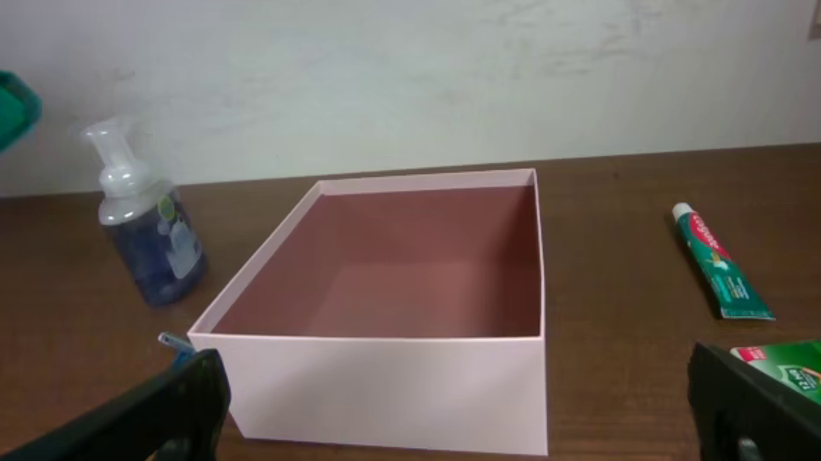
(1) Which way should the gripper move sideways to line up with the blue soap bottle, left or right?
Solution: left
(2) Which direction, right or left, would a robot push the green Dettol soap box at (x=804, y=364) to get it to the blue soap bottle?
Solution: left
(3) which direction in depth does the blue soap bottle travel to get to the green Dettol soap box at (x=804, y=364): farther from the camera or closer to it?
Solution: closer
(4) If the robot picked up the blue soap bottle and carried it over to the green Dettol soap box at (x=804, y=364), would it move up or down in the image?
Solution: down
